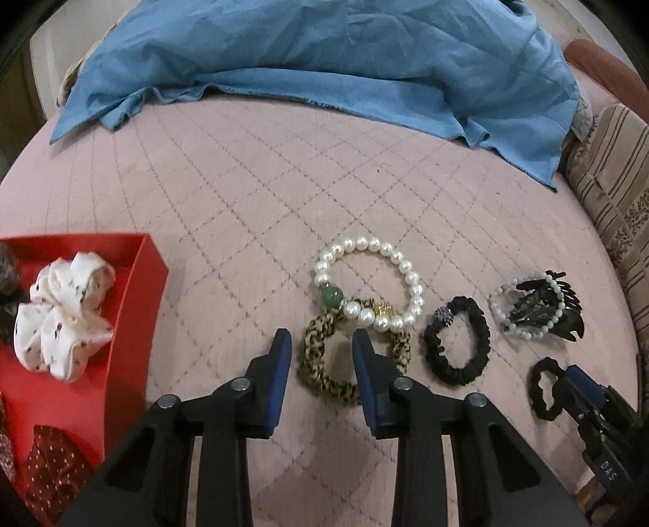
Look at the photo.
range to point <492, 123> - 12.1 inches
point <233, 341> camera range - 4.7 inches
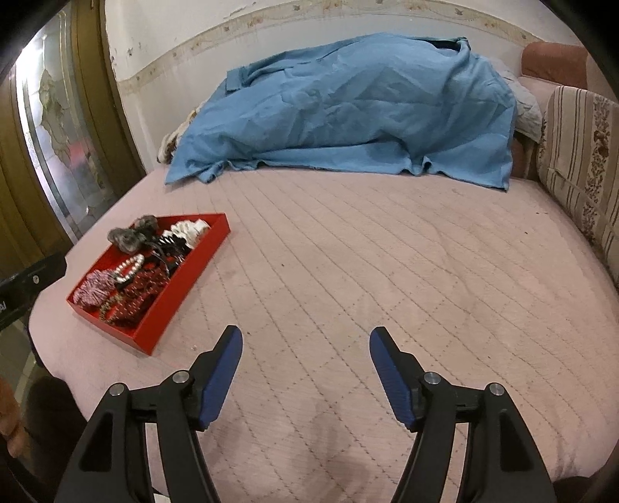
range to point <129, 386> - 7.1 inches
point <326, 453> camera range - 5.3 inches
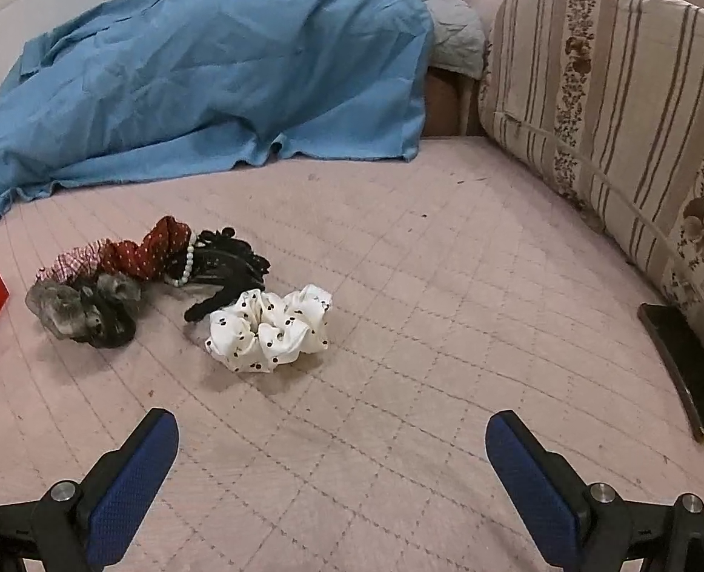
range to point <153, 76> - 18.0 inches
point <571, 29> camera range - 13.7 inches
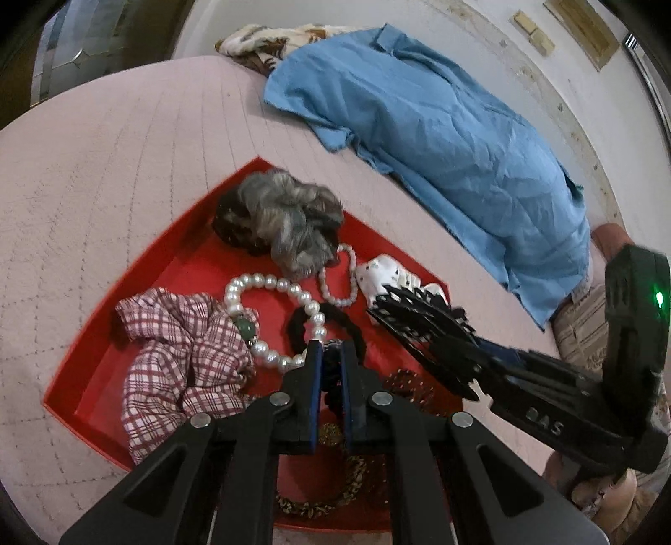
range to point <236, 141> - 10.5 inches
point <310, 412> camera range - 3.0 inches
